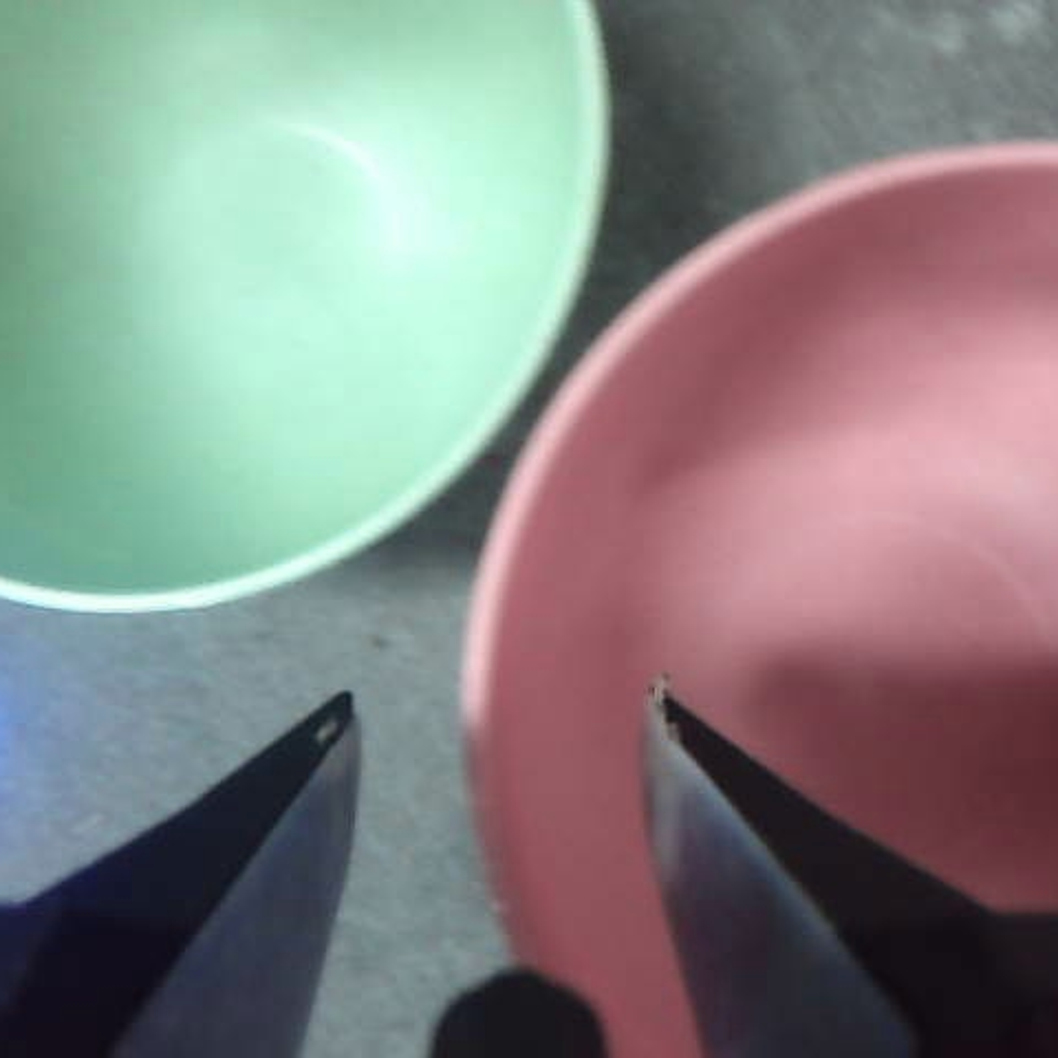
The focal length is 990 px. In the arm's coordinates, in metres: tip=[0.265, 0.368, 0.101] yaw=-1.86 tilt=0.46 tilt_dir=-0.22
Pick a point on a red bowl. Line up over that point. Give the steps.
Red bowl: pixel (882, 552)
Where the gripper would land: (501, 718)
Gap right in the image ≈ 0.075 m
Gap up in the image ≈ 0.026 m
Image right, in the arm's axes = (cos(yaw), sin(yaw)) = (cos(-1.86), sin(-1.86)) = (-0.285, -0.958)
Image up, in the arm's axes = (-sin(yaw), cos(yaw)) = (0.958, -0.285)
Move = gap right · image right + gap up · image up = 0.075 · (-0.285, -0.958) + 0.026 · (0.958, -0.285) = (0.004, -0.079) m
New position = tip + move = (0.265, 0.368) + (0.004, -0.079) = (0.269, 0.289) m
Distance to move = √(0.004² + (-0.079)²) = 0.079 m
Lined up to begin with (within 0.02 m)? 0.079 ≥ 0.02, so no
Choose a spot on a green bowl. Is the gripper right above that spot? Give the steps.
Green bowl: pixel (177, 265)
Where the gripper would land: (501, 718)
Gap right in the image ≈ -0.077 m
Gap up in the image ≈ 0.091 m
Image right, in the arm's axes = (cos(yaw), sin(yaw)) = (cos(-1.86), sin(-1.86)) = (-0.285, -0.958)
Image up, in the arm's axes = (-sin(yaw), cos(yaw)) = (0.958, -0.285)
Move = gap right · image right + gap up · image up = -0.077 · (-0.285, -0.958) + 0.091 · (0.958, -0.285) = (0.109, 0.048) m
New position = tip + move = (0.265, 0.368) + (0.109, 0.048) = (0.374, 0.416) m
Distance to move = √(0.109² + 0.048²) = 0.119 m
Lined up (within 0.02 m)? 0.119 ≥ 0.02, so no
